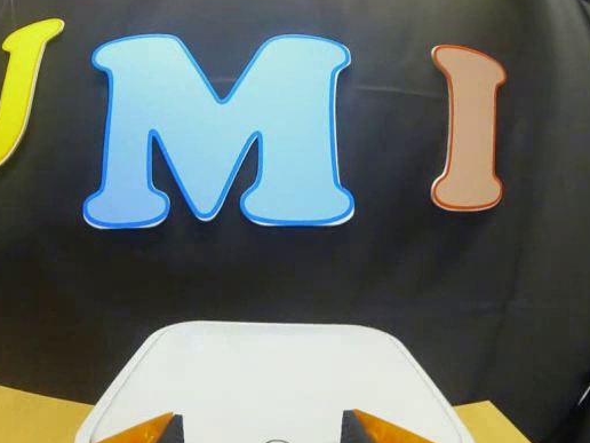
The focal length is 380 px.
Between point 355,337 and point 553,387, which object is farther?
point 553,387

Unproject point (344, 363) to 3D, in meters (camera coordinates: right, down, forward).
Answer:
(0.036, 0.108, 0.231)

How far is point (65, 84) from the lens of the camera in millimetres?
412

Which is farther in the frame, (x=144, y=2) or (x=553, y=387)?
(x=553, y=387)

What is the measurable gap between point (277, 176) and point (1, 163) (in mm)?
404

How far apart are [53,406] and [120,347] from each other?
0.212 meters

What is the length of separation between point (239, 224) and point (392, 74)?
0.328 m

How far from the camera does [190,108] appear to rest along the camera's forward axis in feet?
1.402

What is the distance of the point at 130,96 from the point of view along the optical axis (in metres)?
0.416

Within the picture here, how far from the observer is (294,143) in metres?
0.449

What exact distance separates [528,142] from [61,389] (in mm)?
939

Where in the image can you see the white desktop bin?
(270, 412)

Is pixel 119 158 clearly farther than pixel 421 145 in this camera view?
No

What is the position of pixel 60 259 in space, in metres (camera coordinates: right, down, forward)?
(-0.326, 0.051, 0.432)

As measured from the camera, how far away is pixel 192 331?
272 mm

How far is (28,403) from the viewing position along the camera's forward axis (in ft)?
1.426

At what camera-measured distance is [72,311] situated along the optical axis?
44.7 cm

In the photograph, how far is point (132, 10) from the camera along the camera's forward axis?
16.99 inches
